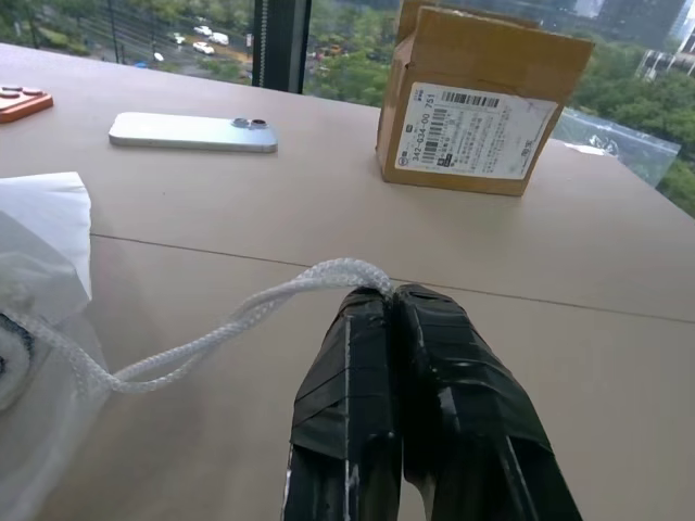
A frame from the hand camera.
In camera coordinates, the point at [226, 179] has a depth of 11.8 inches.
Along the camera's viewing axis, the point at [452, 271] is 9.7 inches out.
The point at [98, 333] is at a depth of 6.5 inches.
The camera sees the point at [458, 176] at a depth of 13.4 inches.
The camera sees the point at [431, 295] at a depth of 3.2 inches.
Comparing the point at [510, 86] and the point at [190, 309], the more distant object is the point at [510, 86].
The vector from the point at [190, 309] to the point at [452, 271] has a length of 5.7 inches.
